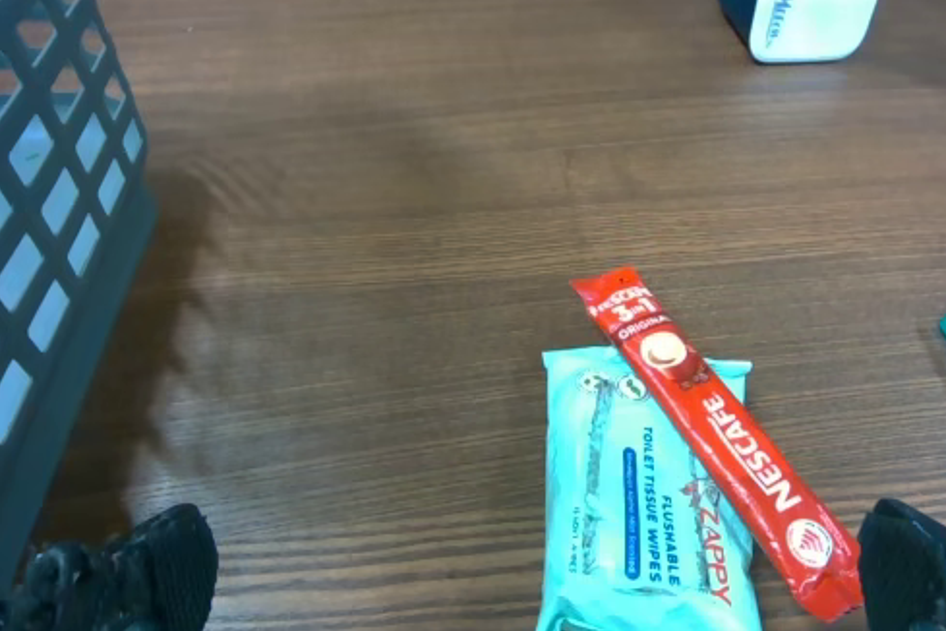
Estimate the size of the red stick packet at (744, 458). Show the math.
Real size ≈ 15.1 cm
Edges: (610, 273), (853, 607)
Size in pixels = √((853 - 610)² + (607 - 273)²) = 413 px
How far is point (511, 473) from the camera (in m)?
0.248
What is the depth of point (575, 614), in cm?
18.7
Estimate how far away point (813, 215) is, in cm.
35.0
